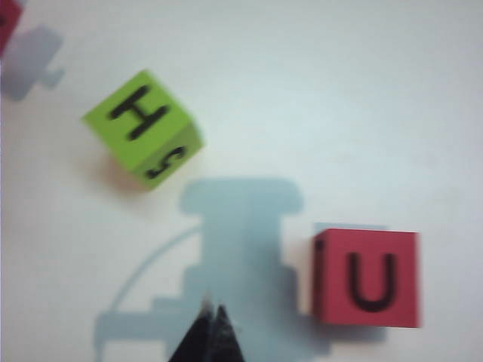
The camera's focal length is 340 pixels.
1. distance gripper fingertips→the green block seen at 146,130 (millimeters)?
147 mm
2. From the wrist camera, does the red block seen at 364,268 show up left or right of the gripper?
right
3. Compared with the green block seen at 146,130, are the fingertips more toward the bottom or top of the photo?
bottom
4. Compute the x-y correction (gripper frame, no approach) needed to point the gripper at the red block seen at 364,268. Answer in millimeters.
right by 73 mm, then down by 59 mm
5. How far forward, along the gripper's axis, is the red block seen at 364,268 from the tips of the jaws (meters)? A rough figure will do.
0.08 m
